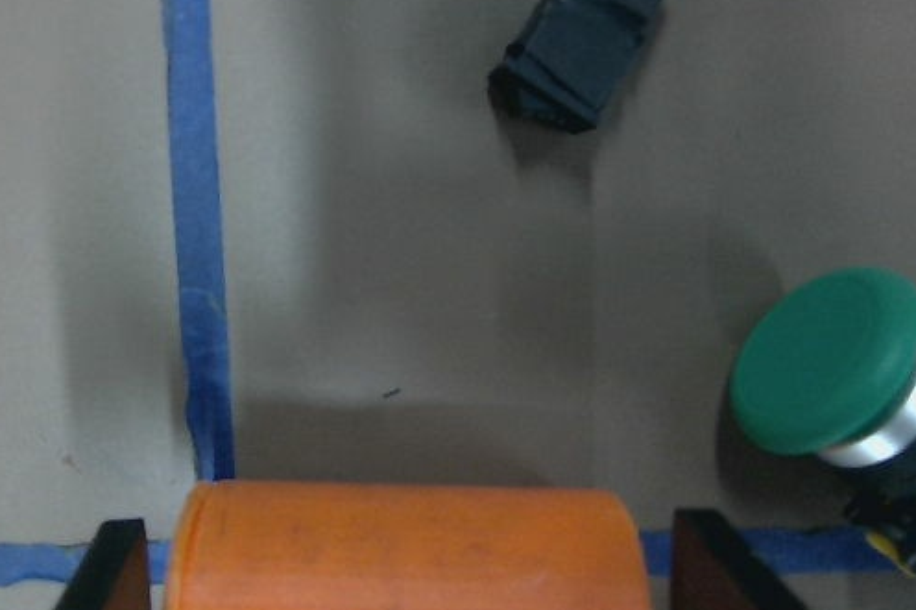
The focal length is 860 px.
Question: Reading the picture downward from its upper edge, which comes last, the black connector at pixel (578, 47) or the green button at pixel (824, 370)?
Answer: The green button.

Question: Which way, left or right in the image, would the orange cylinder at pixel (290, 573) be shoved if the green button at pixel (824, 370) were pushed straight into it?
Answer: Left.

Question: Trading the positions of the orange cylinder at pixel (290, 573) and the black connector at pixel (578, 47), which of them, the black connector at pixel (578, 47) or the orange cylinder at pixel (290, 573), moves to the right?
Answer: The orange cylinder.

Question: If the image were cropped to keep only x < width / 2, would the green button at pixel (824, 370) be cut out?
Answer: Yes.

